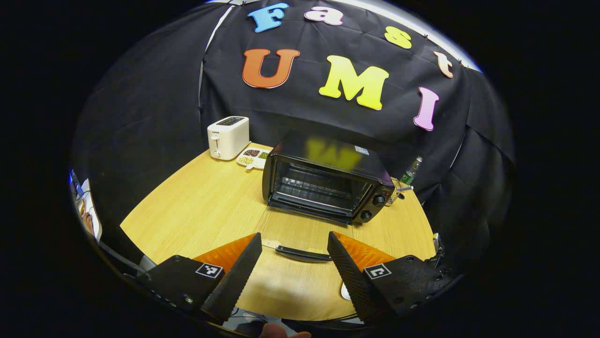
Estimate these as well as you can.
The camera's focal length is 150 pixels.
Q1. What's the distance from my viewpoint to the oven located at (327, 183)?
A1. 0.482 m.

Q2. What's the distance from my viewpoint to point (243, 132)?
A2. 0.605 m.

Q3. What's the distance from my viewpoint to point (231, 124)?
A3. 0.522 m.

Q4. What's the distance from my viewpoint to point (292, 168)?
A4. 0.503 m.

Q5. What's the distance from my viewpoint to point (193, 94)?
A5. 0.544 m.

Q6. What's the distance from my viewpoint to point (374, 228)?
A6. 0.395 m.

